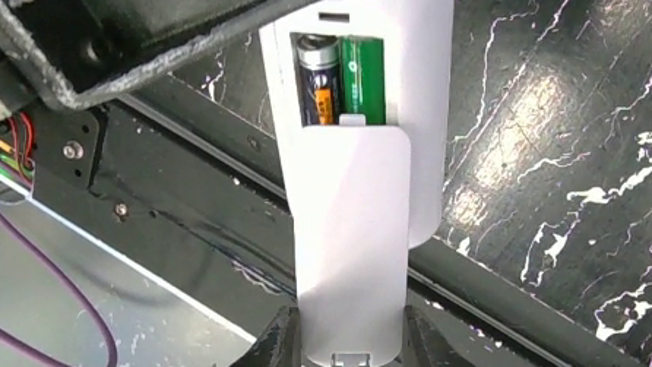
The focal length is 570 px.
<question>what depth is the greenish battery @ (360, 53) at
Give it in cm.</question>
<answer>Roughly 12.3 cm.</answer>
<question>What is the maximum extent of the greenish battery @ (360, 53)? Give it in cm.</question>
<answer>Roughly 1.7 cm.</answer>
